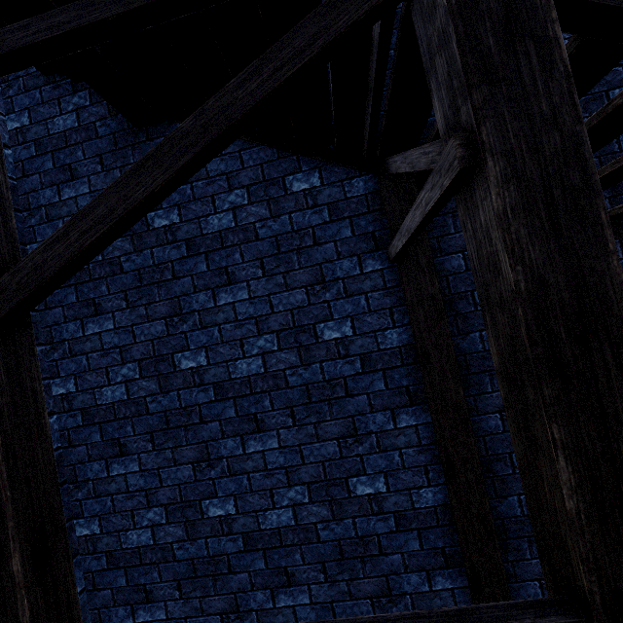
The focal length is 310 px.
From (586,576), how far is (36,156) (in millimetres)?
5277

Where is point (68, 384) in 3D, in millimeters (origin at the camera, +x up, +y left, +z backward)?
(-788, 2604, -3340)

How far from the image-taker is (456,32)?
1.07 meters

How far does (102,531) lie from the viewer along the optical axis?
3.26 metres

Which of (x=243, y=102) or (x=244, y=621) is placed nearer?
(x=243, y=102)

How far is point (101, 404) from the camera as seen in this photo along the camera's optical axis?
3.29m

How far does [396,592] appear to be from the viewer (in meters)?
2.90

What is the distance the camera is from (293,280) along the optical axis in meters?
3.08

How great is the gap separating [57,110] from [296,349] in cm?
371

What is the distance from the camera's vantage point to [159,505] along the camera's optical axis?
3.19 meters

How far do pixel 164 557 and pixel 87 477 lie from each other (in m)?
1.16

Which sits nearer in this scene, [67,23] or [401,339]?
[67,23]

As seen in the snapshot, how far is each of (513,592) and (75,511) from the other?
435 centimetres

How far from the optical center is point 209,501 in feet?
10.3

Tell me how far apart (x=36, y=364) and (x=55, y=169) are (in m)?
3.10

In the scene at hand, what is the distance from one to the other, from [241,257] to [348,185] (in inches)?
50.1

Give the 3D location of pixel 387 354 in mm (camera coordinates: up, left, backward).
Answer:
(-411, -725, -2957)

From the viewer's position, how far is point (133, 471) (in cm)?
323

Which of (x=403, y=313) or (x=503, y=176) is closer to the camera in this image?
(x=503, y=176)

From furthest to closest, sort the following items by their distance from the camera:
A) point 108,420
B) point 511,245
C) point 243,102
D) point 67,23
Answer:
point 108,420, point 67,23, point 243,102, point 511,245

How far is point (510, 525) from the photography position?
2.80 metres

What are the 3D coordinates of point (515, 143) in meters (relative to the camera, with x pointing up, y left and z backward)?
(0.55, -0.67, -1.03)

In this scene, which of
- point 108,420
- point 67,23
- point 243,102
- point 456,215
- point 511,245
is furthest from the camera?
point 108,420
